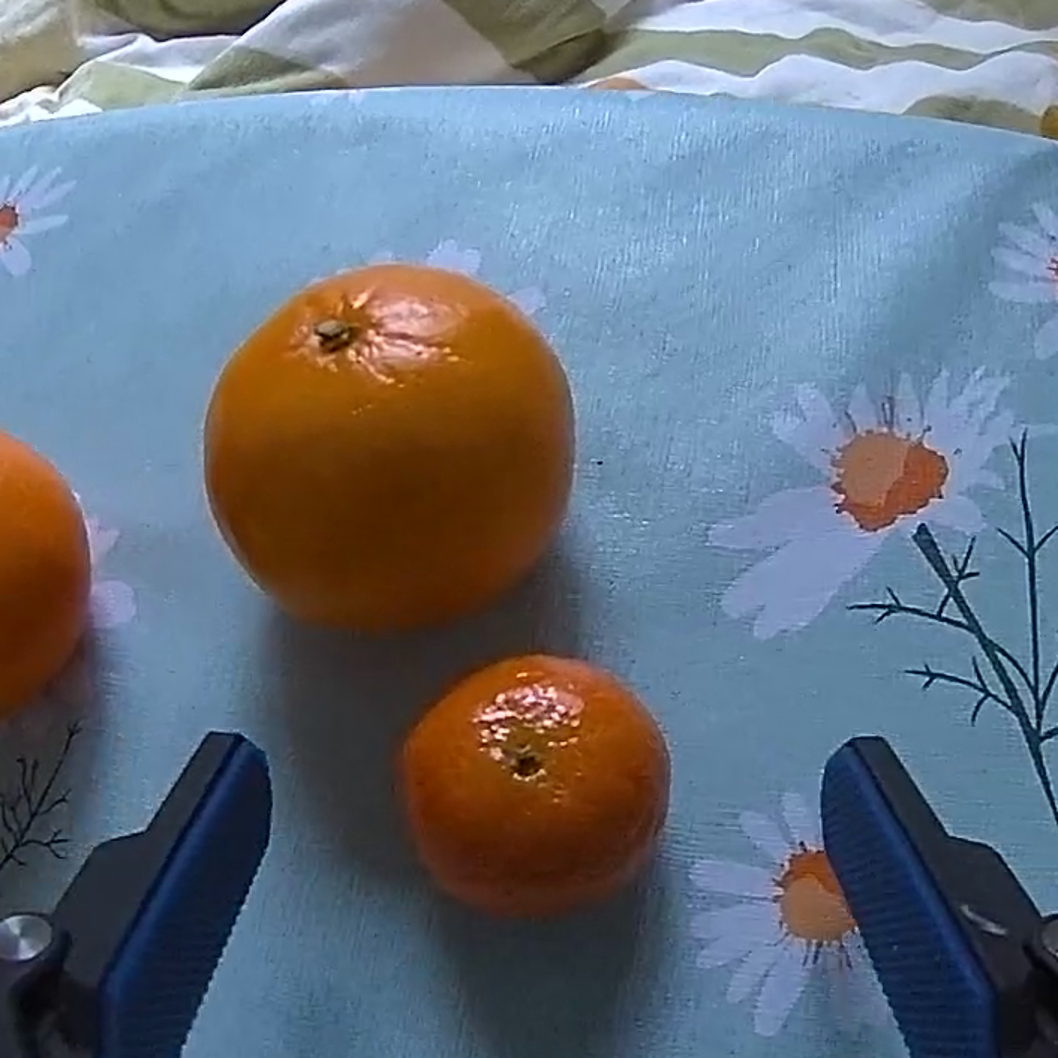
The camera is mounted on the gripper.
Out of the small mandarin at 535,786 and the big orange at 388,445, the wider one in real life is the big orange.
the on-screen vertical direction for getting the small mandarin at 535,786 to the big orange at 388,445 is up
